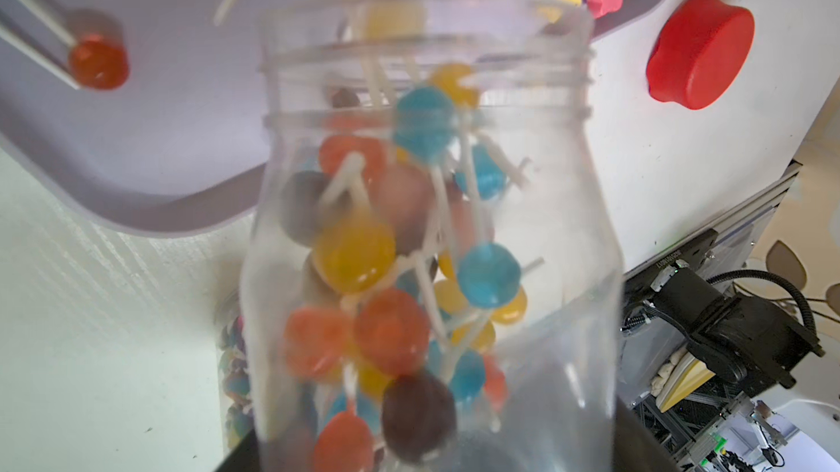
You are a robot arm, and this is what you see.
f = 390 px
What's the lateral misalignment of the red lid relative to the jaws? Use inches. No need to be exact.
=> 6 inches to the right
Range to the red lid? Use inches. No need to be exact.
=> 10 inches
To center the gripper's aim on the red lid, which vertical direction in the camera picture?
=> up
